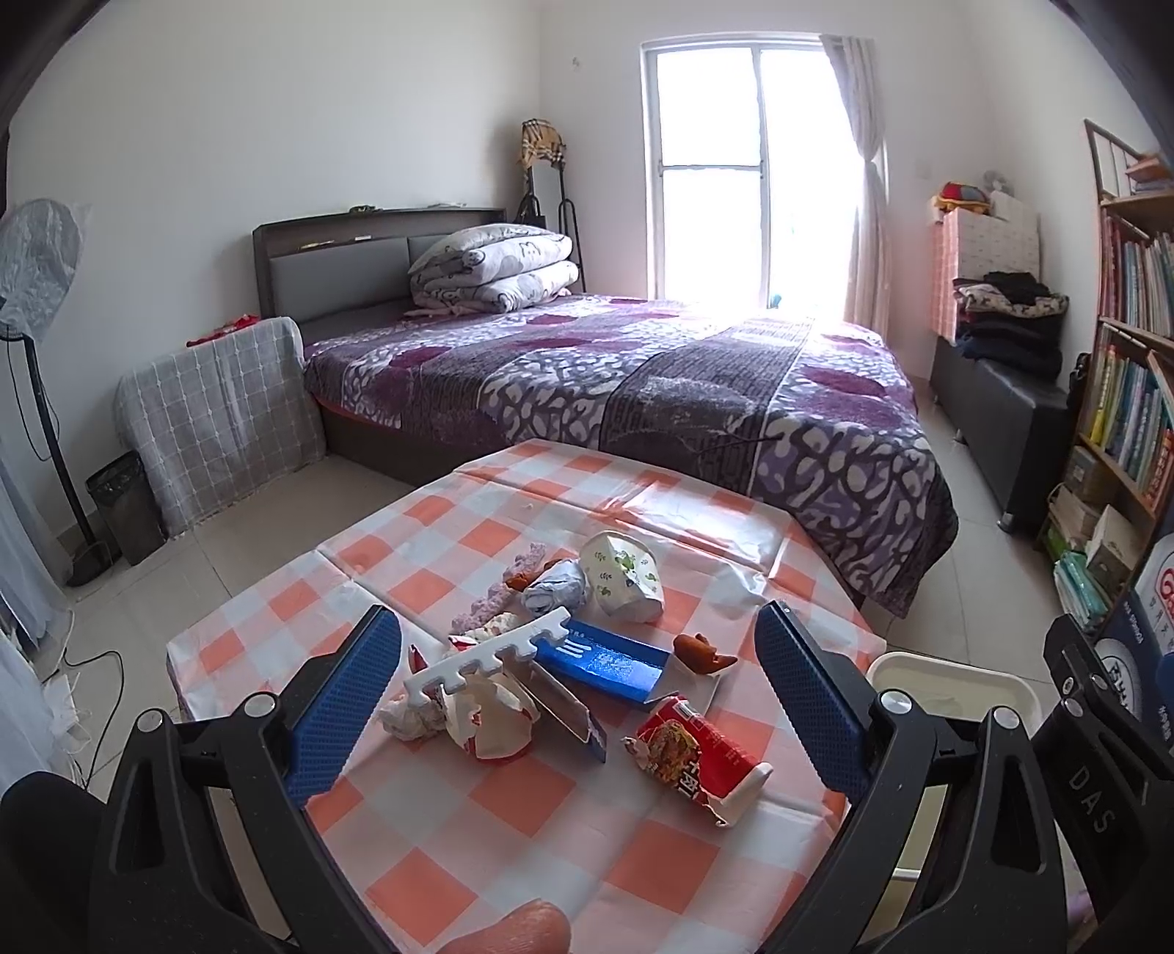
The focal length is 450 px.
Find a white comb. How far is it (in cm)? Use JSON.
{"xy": [519, 643], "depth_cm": 30.5}
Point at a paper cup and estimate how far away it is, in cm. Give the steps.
Pixel: (621, 571)
Edge pixels: (604, 533), (643, 621)
Apparent span = sqrt((643 - 604)^2 + (621 - 533)^2) = 96 px
Physical span: about 9.1 cm
Depth = focal length * physical span / apparent span = 450 * 9.1 / 96 = 42.7 cm
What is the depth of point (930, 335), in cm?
181.0
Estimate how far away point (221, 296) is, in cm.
125.3
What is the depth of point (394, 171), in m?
1.720
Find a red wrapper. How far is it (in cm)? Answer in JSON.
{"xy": [674, 746], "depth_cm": 25.6}
